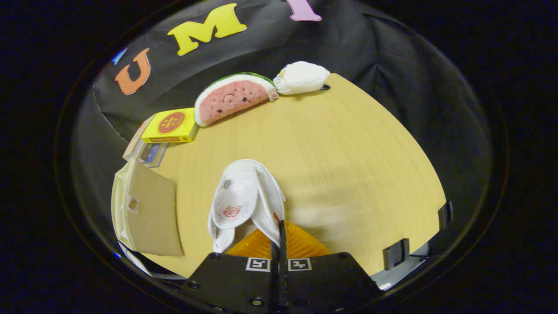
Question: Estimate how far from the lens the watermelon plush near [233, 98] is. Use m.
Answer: It's about 0.379 m away.

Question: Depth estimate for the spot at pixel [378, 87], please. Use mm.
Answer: 623 mm.

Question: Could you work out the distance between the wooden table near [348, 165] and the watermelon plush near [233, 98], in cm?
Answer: Somewhere around 38.8 cm.

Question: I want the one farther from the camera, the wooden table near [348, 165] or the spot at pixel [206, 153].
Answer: the spot at pixel [206, 153]

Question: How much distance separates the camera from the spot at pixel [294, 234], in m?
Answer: Around 0.108 m.

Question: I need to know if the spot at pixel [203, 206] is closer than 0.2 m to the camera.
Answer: no

